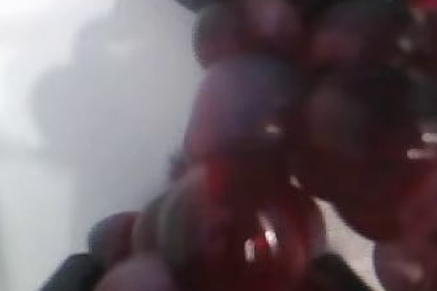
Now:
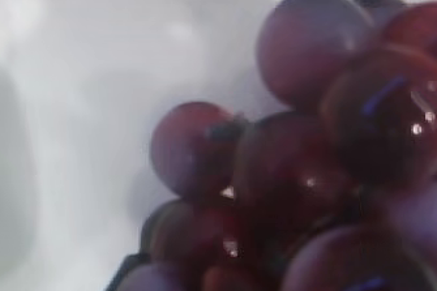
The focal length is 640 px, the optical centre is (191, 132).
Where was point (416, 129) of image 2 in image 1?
moved
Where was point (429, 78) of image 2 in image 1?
moved
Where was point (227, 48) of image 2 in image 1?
hidden
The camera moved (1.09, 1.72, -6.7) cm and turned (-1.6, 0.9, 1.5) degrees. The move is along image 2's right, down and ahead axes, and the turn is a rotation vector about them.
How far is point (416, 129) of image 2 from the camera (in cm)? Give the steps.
Same point in image 1: it moved, so can't triangulate
Estimated depth ≈ 8.3 cm
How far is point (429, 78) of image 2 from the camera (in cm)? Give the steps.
Same point in image 1: it moved, so can't triangulate
Estimated depth ≈ 8.4 cm
